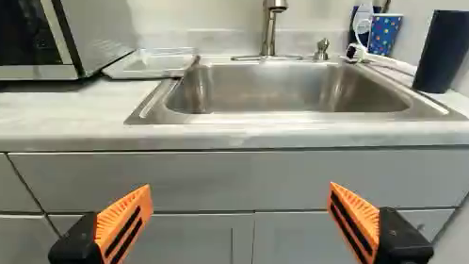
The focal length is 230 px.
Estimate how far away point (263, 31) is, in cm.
77.6
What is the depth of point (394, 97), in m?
0.530
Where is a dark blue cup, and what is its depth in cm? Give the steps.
Position in the image: (447, 50)
Opposite edges: (435, 92), (459, 11)
Size in the image = sqrt((459 - 435)^2 + (92 - 11)^2) = 84 px
Physical size: about 16.6 cm
Distance = focal length * physical size / size in the image = 230 * 16.6 / 84 = 45.5 cm
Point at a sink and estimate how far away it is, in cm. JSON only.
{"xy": [286, 89], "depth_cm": 80.9}
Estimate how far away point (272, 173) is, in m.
0.421
